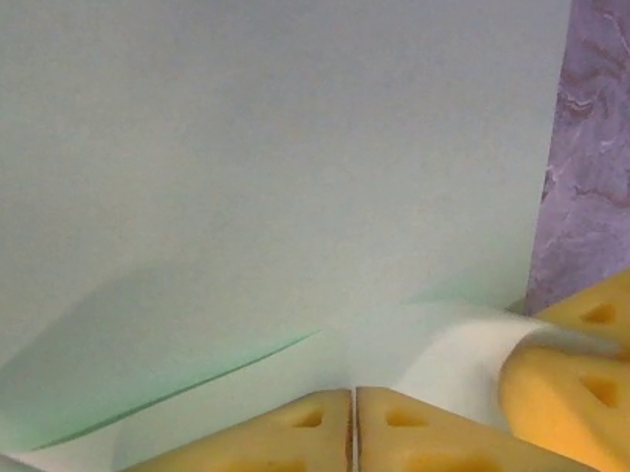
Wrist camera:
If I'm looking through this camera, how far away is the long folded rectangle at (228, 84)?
68 millimeters
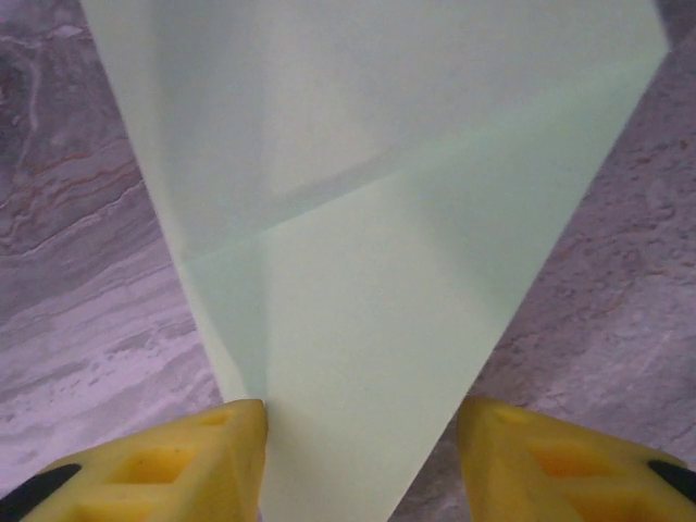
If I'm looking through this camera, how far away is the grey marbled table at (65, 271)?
119 millimeters
